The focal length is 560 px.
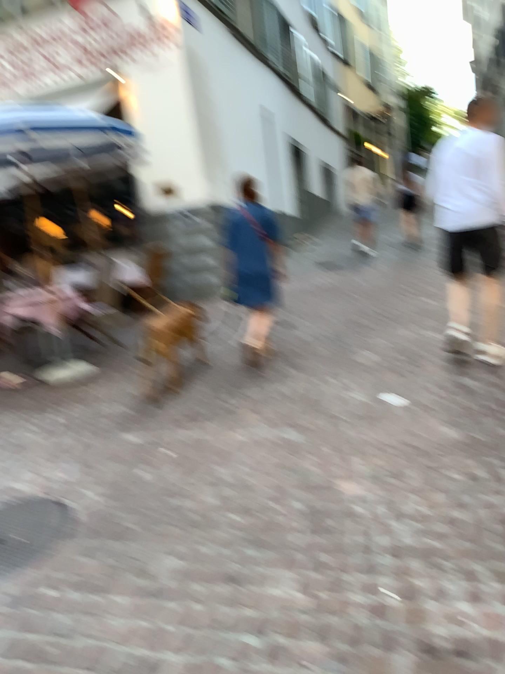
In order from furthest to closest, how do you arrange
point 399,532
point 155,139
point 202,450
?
point 155,139, point 202,450, point 399,532

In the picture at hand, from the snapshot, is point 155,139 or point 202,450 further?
point 155,139

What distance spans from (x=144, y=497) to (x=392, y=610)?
1.36 m

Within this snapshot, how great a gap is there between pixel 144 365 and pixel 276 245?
154cm

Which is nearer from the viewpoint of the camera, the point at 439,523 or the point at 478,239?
the point at 439,523

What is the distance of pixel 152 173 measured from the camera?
14.6 ft

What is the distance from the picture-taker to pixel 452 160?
382 centimetres

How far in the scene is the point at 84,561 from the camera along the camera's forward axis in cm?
230

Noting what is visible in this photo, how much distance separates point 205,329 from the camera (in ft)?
16.3

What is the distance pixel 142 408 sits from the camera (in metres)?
3.87

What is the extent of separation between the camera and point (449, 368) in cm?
392

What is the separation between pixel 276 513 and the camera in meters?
2.49

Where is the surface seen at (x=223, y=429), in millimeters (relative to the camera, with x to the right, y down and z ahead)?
(-172, 617, 3475)

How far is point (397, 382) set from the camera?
12.6 feet

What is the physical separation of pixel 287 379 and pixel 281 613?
2.26m

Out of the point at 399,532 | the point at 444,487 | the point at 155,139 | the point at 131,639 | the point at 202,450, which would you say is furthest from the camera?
the point at 155,139

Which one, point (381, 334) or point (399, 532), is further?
point (381, 334)

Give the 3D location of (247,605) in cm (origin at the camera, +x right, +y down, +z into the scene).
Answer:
(-1, 96, 196)

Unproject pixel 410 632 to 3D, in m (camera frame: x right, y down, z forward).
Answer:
(0.49, 0.93, 1.73)

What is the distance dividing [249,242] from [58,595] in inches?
120

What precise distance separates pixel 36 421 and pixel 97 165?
1.93m

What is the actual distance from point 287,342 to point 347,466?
6.25 feet

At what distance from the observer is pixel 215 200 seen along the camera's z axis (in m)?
4.86
